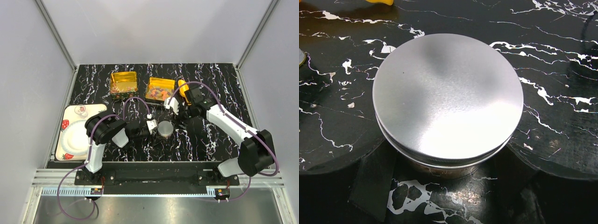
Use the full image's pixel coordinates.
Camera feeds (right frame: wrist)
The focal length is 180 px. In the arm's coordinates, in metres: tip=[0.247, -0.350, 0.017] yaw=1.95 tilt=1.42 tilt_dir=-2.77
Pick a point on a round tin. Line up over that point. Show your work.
Round tin: pixel (447, 98)
Spot straight below the gripper: (446, 137)
Gap right in the picture ≈ 0.001 m
Gap up in the picture ≈ -0.005 m (measured parallel to the ground, though from here the point appears above the landing spot)
Picture right, in the arm's axes = (cos(yaw), sin(yaw)) = (cos(1.95), sin(1.95)) = (-0.370, 0.929)
Picture up, in the arm's axes = (-sin(yaw), cos(yaw)) = (-0.929, -0.370)
Move = gap right × picture right + gap up × picture up = 0.001 × (-0.370, 0.929) + (-0.005) × (-0.929, -0.370) = (0.004, 0.003) m
Goal = tip + move = (0.247, -0.350) + (0.004, 0.003) = (0.251, -0.347) m
Length of the move = √(0.004² + 0.003²) = 0.005 m
Lined up before moving (within 0.02 m)? 0.005 < 0.02, so yes
